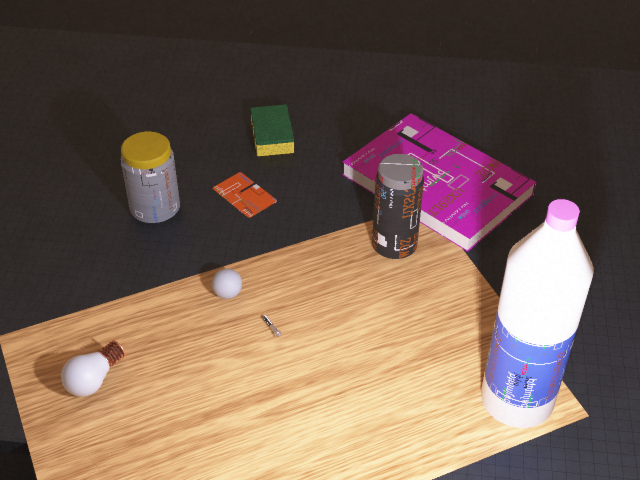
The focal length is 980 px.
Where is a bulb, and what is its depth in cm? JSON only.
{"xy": [90, 369], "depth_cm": 115.4}
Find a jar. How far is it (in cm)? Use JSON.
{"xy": [397, 206], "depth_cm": 126.6}
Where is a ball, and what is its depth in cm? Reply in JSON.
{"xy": [226, 283], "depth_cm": 126.4}
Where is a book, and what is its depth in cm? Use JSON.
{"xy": [451, 180], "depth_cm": 142.0}
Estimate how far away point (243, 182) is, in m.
1.453
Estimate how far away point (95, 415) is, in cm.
116.2
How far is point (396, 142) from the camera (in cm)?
148.0
